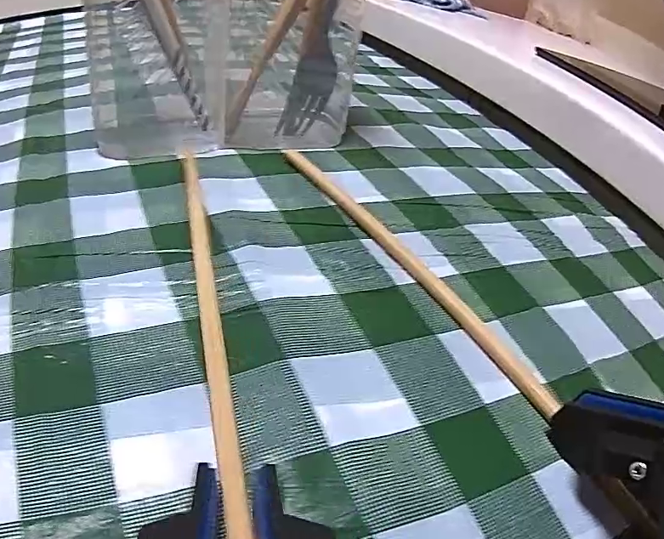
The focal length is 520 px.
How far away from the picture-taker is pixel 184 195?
22.8cm

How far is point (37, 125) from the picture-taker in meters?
0.278

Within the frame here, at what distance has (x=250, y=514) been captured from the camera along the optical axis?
0.115 m

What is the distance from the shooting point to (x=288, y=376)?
0.502 ft

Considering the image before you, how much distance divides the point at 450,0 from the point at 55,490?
665 millimetres

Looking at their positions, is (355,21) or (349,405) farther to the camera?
(355,21)

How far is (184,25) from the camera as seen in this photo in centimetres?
22.6

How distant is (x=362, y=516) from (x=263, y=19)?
0.225 metres

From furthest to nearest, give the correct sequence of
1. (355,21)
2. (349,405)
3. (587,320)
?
1. (355,21)
2. (587,320)
3. (349,405)

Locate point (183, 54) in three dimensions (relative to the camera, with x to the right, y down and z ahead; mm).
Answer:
(-68, -108, 236)

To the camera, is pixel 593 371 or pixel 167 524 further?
pixel 593 371

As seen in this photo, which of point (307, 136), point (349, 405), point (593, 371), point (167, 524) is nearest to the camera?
point (167, 524)

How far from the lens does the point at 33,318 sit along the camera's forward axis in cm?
15.3

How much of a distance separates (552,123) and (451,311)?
218mm

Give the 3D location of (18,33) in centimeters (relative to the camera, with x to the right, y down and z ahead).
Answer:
(-35.9, -30.6, 50.7)

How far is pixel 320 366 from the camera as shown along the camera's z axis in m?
0.159

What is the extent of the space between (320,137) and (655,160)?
0.202 metres

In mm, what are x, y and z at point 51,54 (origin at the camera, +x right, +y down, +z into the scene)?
(-255, -218, 421)

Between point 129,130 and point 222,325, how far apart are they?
0.457 ft

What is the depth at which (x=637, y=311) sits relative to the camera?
0.736 feet

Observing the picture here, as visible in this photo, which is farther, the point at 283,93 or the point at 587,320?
the point at 283,93

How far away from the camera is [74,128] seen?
0.277 metres

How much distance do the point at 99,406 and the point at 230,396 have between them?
3.8 cm
